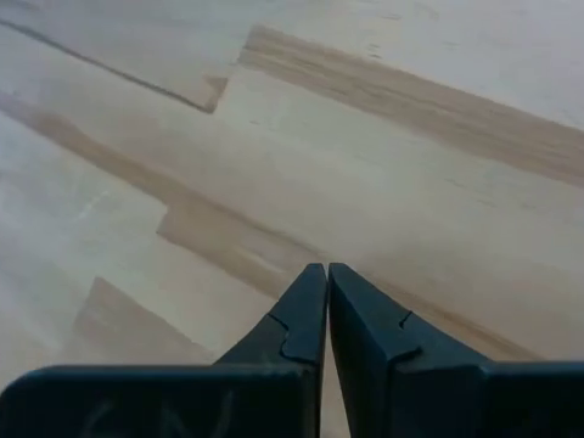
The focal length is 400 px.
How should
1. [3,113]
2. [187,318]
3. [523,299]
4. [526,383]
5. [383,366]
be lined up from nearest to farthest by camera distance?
[526,383] → [383,366] → [523,299] → [187,318] → [3,113]

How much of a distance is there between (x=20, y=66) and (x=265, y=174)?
0.16 m

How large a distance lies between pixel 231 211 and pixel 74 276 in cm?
8.5

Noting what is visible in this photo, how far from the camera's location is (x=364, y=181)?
14.6cm

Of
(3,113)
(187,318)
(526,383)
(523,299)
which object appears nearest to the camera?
(526,383)

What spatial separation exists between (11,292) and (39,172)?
0.200 ft

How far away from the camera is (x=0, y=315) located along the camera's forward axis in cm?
19.6

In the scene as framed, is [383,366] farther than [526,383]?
Yes

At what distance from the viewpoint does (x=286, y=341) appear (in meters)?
0.07

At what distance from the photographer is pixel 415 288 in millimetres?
137

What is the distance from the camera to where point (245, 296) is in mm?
156

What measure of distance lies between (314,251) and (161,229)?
69mm

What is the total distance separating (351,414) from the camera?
0.09 m

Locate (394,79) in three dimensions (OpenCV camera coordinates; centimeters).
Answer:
(3.8, -5.2, 14.7)

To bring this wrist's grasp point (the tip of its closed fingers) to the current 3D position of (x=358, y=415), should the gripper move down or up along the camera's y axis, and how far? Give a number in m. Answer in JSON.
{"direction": "down", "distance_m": 0.021}

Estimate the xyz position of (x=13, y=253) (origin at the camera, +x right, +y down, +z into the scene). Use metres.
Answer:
(-0.138, 0.017, 0.197)

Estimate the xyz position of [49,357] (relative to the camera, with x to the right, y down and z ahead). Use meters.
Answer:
(-0.113, 0.064, 0.184)

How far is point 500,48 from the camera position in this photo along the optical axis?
0.447 ft

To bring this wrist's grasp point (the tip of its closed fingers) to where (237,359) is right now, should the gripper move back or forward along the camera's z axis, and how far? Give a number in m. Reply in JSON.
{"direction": "back", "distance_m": 0.049}

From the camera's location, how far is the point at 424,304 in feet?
0.45

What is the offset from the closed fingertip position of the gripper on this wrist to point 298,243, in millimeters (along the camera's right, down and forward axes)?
(-9, -9, 43)

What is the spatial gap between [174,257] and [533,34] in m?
0.16

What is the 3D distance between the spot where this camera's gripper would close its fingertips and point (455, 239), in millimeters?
52

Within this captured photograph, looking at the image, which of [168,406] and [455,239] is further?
[455,239]

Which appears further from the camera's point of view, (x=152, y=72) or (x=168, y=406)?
(x=152, y=72)

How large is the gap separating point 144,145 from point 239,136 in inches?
1.86

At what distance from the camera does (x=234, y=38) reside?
170 millimetres
